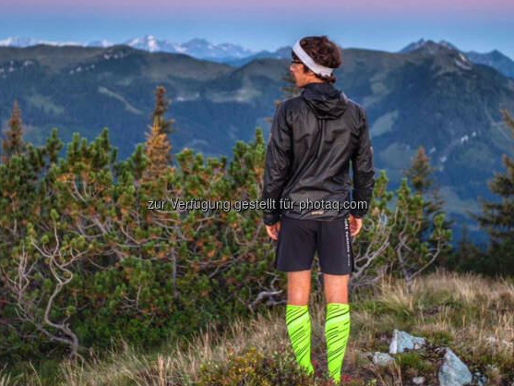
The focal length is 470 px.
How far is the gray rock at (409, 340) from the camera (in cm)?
476.2
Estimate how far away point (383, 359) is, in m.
4.570
